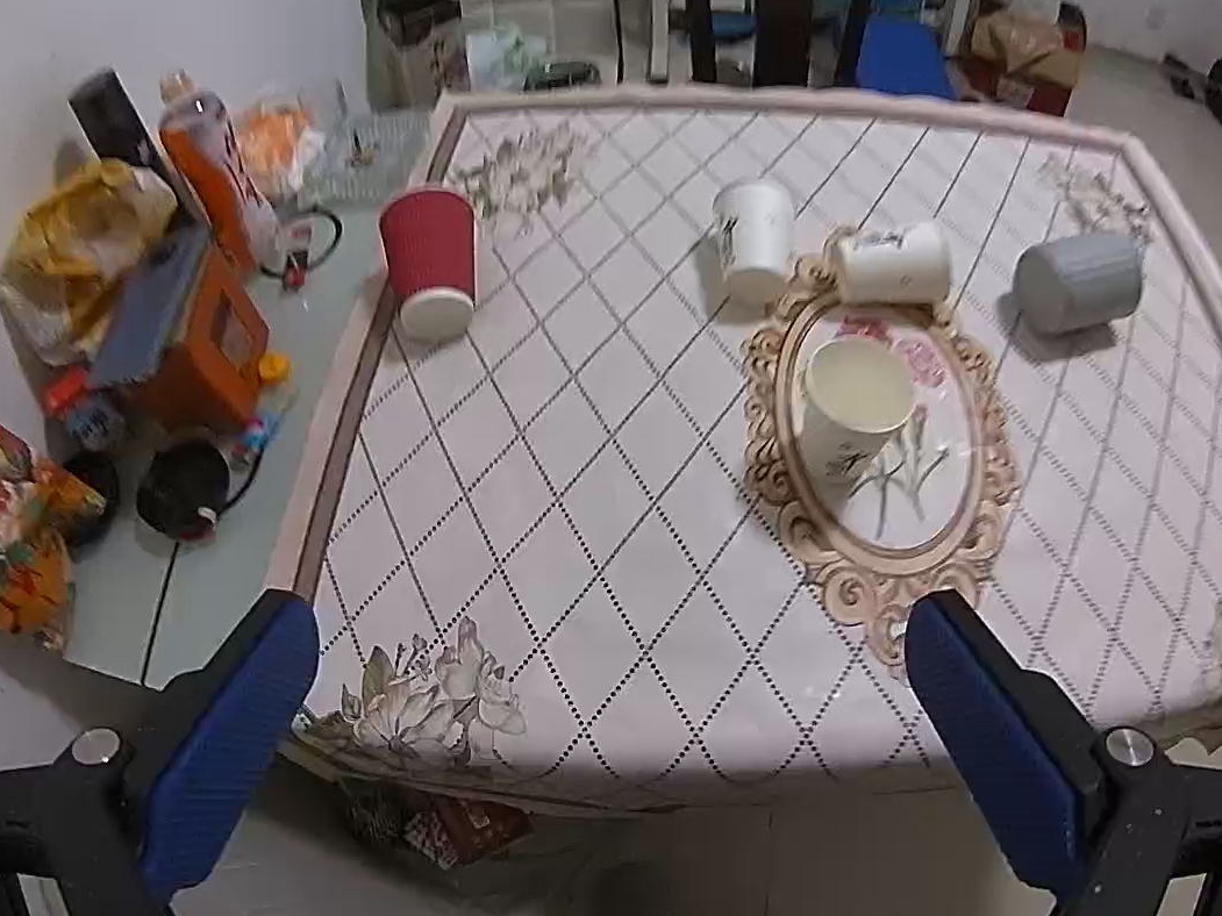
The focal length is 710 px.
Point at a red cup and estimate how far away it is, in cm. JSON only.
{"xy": [424, 223], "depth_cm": 59.3}
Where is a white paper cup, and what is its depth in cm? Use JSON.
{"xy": [857, 386], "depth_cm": 45.2}
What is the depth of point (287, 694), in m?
0.096
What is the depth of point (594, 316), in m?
0.618
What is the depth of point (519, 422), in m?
0.560
